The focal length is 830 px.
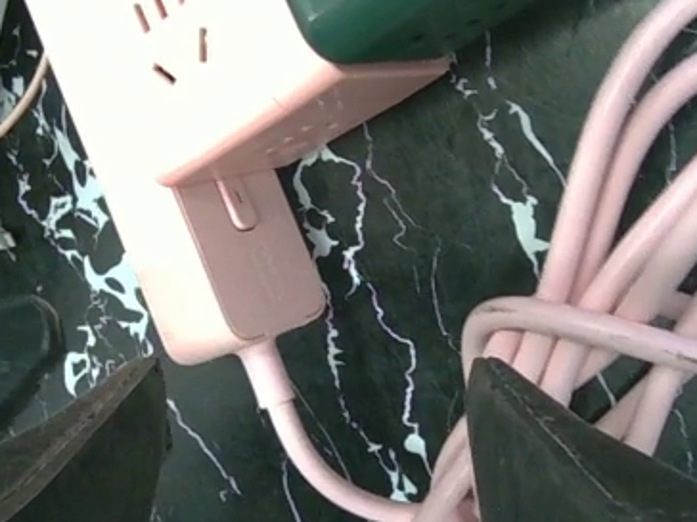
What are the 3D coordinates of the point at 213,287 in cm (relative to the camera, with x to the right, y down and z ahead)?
(-3.4, 0.7, 20.6)

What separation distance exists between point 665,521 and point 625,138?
11.9cm

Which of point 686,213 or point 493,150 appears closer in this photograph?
point 686,213

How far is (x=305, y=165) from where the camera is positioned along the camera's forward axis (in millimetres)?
252

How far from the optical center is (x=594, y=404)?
0.23 m

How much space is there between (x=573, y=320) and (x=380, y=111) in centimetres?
8.0

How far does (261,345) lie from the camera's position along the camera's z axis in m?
0.22

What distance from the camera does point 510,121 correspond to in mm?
217

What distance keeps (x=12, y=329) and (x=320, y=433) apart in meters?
0.14

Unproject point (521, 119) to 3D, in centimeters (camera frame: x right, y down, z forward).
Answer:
(4.4, -3.6, 21.5)

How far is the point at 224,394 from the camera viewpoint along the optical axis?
0.29 meters

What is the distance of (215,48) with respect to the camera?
0.18 m

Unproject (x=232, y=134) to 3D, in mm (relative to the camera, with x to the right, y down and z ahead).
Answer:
(-26, -29, 187)

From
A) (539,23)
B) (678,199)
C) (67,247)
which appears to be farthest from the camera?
(67,247)

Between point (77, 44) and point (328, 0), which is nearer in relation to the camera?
point (328, 0)

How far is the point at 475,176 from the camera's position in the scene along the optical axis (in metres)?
0.23

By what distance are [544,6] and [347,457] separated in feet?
0.50

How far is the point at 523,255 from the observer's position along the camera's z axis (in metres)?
0.23

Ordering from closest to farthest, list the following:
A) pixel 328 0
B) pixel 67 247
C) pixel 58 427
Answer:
pixel 58 427 < pixel 328 0 < pixel 67 247

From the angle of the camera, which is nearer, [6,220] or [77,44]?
[77,44]

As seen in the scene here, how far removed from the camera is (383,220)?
0.24 metres

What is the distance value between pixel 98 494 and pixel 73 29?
149mm

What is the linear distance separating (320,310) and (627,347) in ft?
0.30
